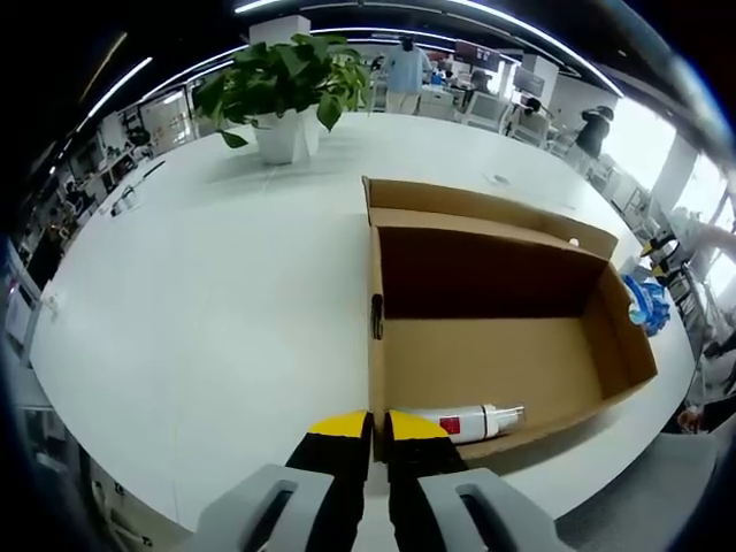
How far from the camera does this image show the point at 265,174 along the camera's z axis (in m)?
0.405

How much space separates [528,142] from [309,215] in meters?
3.224

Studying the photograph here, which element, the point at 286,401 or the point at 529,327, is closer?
the point at 286,401

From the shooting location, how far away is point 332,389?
193 mm

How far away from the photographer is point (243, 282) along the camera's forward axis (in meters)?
0.250

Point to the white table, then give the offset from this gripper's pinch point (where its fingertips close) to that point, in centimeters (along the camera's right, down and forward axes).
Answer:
(207, 299), offset (-19.8, -5.1, 10.8)

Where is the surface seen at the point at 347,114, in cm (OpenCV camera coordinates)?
(-12.1, -71.5, 73.0)

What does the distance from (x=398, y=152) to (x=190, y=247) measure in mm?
471

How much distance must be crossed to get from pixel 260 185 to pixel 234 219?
0.104 meters

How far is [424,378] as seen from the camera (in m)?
0.199

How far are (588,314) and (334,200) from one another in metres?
0.404

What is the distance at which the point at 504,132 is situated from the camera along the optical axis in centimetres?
230.1

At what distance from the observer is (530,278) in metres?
0.211

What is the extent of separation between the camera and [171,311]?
8.60 inches

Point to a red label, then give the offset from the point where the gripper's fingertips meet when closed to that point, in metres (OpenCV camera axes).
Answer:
(452, 424), offset (0.055, 0.039, 0.027)

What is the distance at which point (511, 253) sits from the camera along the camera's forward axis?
0.620ft

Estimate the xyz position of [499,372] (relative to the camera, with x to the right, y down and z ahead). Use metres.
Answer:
(0.115, 0.069, 0.205)

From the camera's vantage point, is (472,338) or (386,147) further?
(386,147)

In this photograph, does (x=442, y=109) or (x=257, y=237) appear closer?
(x=257, y=237)
